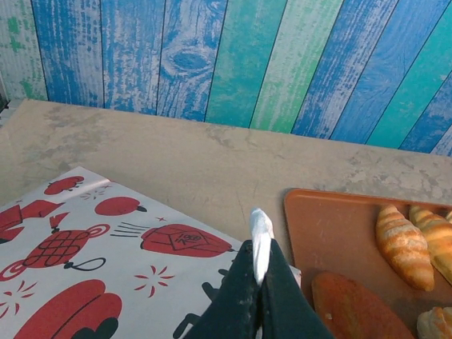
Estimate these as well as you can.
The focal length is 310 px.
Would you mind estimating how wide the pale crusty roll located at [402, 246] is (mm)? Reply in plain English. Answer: In reality, the pale crusty roll located at [402, 246] is 65 millimeters wide.
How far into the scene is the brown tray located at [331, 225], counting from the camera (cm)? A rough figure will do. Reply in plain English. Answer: The camera sees the brown tray located at [331, 225] at a depth of 50 centimeters.
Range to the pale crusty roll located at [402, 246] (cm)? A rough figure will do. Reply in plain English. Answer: From the viewpoint of this photo, the pale crusty roll located at [402, 246] is 45 centimeters away.
